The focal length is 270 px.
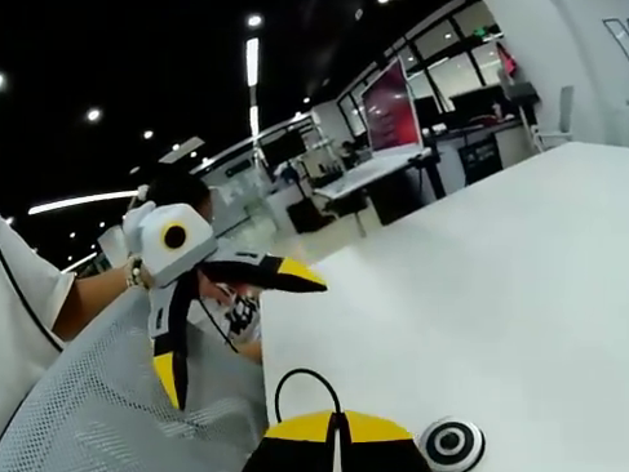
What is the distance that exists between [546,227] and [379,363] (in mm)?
303

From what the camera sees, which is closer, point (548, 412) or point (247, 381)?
point (548, 412)

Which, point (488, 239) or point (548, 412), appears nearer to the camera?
point (548, 412)

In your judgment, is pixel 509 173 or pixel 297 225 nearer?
pixel 509 173

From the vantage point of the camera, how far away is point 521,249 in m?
0.273

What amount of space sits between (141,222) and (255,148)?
4.502m

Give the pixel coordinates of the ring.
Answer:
[305, 370]

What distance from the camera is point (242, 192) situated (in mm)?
4343

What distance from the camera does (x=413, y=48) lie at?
2.736m

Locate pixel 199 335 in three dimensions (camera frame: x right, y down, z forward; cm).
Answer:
(-14.1, 11.5, 29.3)

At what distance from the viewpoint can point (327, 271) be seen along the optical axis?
480 mm

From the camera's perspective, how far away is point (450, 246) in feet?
1.193

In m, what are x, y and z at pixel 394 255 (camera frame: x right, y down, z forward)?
(0.127, 0.031, 0.419)

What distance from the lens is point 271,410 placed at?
0.230 meters

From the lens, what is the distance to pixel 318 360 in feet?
0.902

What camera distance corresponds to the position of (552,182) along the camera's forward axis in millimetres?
388

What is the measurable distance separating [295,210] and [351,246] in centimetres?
270.4

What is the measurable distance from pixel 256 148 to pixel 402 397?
4.636m
